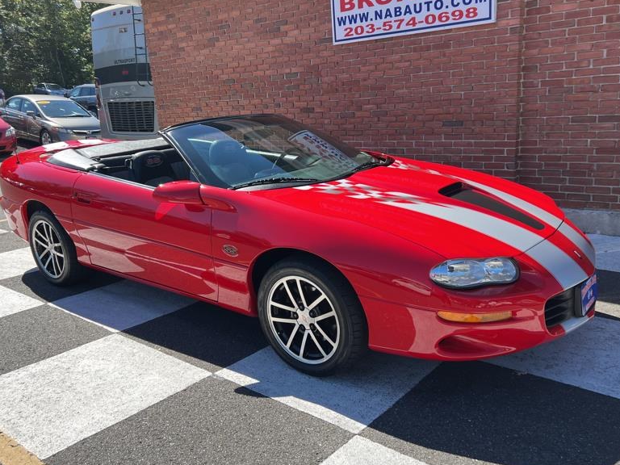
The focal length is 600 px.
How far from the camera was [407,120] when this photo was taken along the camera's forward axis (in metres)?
7.07

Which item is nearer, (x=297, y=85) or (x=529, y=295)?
(x=529, y=295)

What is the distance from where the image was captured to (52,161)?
494 cm

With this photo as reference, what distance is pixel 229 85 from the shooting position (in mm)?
8822

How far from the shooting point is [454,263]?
9.46 ft

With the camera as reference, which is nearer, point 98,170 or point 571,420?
point 571,420

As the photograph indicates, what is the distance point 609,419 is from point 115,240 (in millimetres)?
3249

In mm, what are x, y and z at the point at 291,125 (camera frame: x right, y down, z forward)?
(-142, -836, 4681)

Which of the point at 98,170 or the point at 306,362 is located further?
the point at 98,170

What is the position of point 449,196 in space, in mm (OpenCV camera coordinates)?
(867, -223, 3717)

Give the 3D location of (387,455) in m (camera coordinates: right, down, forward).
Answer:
(0.34, 0.99, 2.63)

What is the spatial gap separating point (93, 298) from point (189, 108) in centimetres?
541

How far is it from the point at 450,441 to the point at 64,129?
14.2 m

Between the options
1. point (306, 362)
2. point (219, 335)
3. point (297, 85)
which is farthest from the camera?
point (297, 85)

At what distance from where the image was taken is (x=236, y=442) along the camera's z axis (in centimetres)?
277

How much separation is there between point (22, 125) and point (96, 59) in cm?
540

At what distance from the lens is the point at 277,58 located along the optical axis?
8097mm

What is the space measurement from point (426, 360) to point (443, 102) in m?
4.00

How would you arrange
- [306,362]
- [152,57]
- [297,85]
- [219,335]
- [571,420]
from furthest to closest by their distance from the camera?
[152,57], [297,85], [219,335], [306,362], [571,420]

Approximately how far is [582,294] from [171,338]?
252cm

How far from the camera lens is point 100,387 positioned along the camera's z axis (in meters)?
3.35

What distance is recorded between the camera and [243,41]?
8.42 m

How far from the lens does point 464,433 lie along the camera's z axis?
9.05 feet
